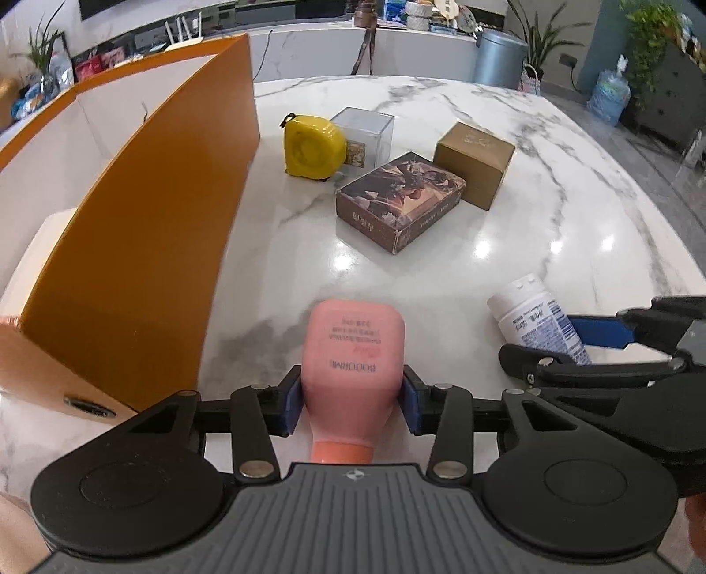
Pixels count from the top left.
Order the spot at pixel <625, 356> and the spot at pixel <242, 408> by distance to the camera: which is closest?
the spot at pixel <242, 408>
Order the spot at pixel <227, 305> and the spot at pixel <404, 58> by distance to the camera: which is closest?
the spot at pixel <227, 305>
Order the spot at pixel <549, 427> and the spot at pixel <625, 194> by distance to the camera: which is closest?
the spot at pixel <549, 427>
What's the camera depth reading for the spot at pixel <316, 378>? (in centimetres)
~12.4 cm
